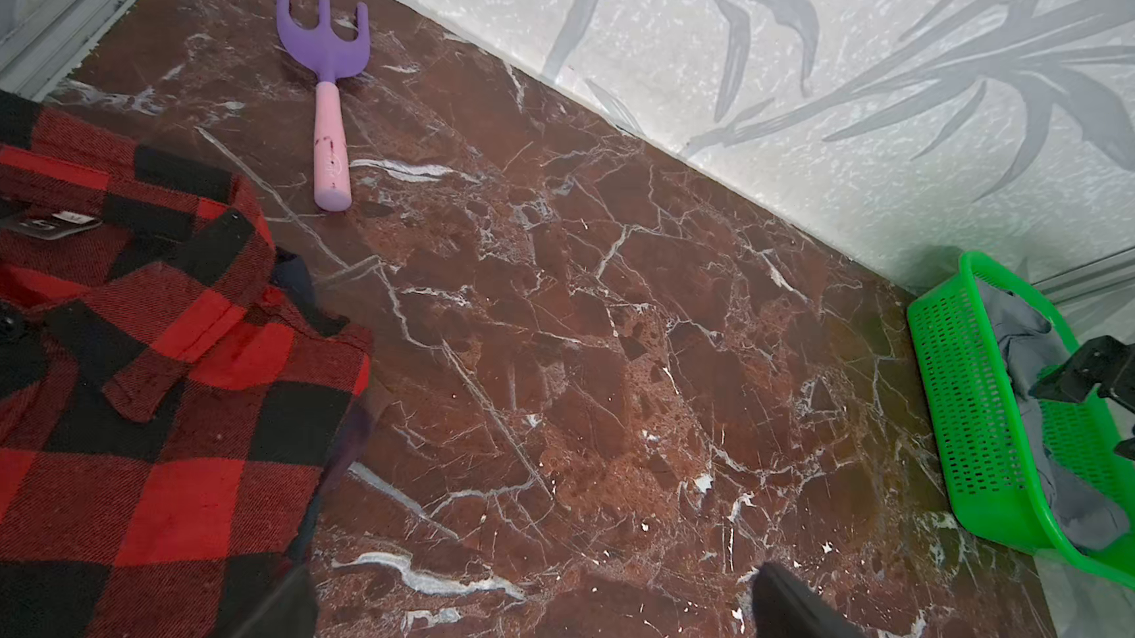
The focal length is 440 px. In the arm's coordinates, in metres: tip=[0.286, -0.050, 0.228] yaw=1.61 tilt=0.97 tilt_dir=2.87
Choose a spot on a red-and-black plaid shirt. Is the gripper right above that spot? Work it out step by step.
Red-and-black plaid shirt: pixel (130, 396)
Spot straight below the gripper: (383, 574)
Error right in the picture ≈ -0.124 m
Error up in the picture ≈ 0.067 m
Picture right, in the arm's axes = (cos(yaw), sin(yaw)) = (cos(1.61), sin(1.61)) = (-0.039, 0.999)
Picture up, in the arm's axes = (-sin(yaw), cos(yaw)) = (-0.999, -0.039)
Move = error right × picture right + error up × picture up = -0.124 × (-0.039, 0.999) + 0.067 × (-0.999, -0.039) = (-0.062, -0.126) m
Goal = tip + move = (0.286, -0.050) + (-0.062, -0.126) = (0.224, -0.176) m
Length of the move = √((-0.062)² + (-0.126)²) = 0.140 m
Lined up (within 0.02 m)? 0.140 ≥ 0.02, so no
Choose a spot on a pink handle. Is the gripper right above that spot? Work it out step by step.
Pink handle: pixel (332, 190)
Spot straight below the gripper: (383, 574)
Error right in the picture ≈ -0.072 m
Error up in the picture ≈ 0.237 m
Picture right, in the arm's axes = (cos(yaw), sin(yaw)) = (cos(1.61), sin(1.61)) = (-0.039, 0.999)
Picture up, in the arm's axes = (-sin(yaw), cos(yaw)) = (-0.999, -0.039)
Move = error right × picture right + error up × picture up = -0.072 × (-0.039, 0.999) + 0.237 × (-0.999, -0.039) = (-0.234, -0.081) m
Goal = tip + move = (0.286, -0.050) + (-0.234, -0.081) = (0.052, -0.131) m
Length of the move = √((-0.234)² + (-0.081)²) = 0.248 m
Lined up (within 0.02 m)? 0.248 ≥ 0.02, so no
